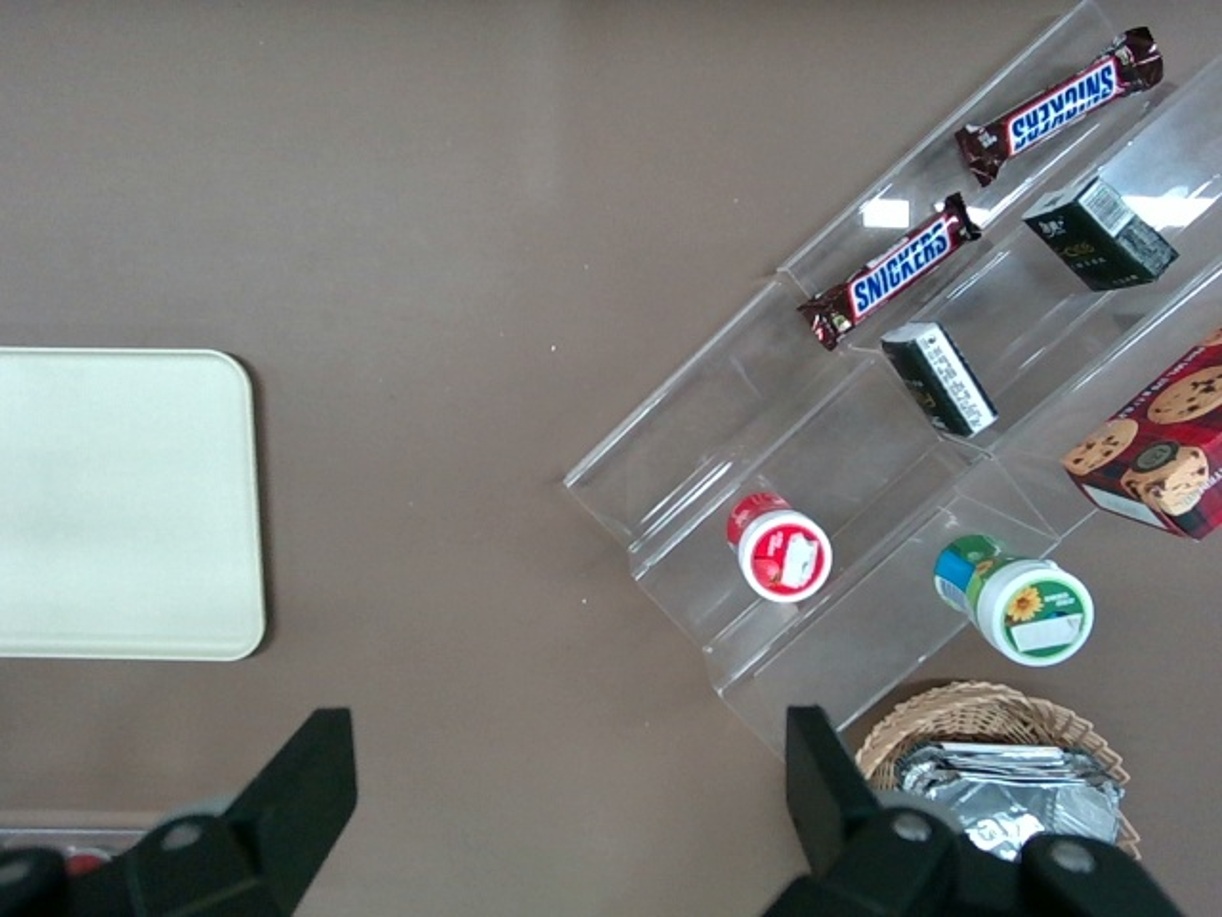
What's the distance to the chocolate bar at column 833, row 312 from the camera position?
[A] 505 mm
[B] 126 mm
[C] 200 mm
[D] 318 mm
A
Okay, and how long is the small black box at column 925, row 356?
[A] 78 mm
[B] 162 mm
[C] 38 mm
A
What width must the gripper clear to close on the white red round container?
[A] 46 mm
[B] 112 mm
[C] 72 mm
A
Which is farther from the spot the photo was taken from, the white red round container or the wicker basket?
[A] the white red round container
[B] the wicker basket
B
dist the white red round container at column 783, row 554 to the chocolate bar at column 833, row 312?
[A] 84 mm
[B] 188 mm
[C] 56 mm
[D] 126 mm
B
